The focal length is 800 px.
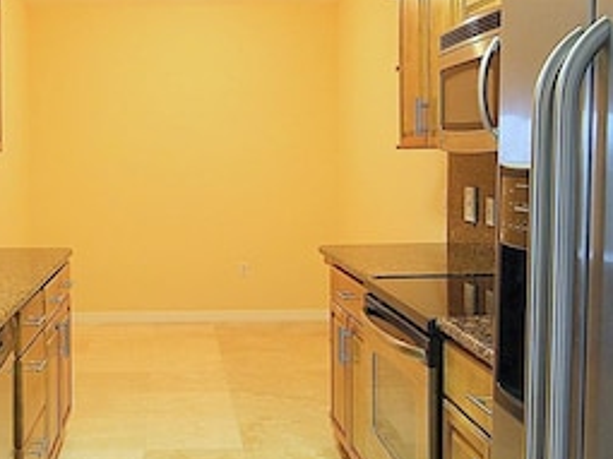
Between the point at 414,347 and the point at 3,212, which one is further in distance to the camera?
the point at 3,212

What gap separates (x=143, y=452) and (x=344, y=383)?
1039mm

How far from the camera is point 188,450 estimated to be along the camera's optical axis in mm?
3752

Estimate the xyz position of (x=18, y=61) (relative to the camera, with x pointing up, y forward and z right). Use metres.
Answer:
(1.27, 5.74, -2.18)

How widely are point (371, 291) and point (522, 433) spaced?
4.70 feet

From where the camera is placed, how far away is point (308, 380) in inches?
197

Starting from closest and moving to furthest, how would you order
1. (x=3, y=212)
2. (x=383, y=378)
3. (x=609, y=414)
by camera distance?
1. (x=609, y=414)
2. (x=383, y=378)
3. (x=3, y=212)

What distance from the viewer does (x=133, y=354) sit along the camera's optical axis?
217 inches

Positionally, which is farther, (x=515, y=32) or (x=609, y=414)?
(x=515, y=32)

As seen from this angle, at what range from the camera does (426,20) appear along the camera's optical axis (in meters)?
3.35

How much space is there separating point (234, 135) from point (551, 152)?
5.59 m

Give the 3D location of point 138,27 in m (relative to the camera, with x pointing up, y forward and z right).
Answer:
(1.64, 6.29, -1.38)

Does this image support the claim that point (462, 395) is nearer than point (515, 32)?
No

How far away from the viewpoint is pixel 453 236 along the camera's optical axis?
153 inches

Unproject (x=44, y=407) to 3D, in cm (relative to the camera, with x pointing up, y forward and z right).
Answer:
(-69, 301, -102)

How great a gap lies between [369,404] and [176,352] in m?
2.90

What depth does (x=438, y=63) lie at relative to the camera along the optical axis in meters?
3.09

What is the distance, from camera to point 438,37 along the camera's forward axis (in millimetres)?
3173

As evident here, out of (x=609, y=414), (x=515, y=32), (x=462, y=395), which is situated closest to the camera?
(x=609, y=414)

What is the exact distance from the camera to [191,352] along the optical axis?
5.63m

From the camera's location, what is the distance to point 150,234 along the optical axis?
646 cm

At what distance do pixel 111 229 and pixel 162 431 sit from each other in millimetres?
2743

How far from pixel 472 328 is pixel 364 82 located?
152 inches
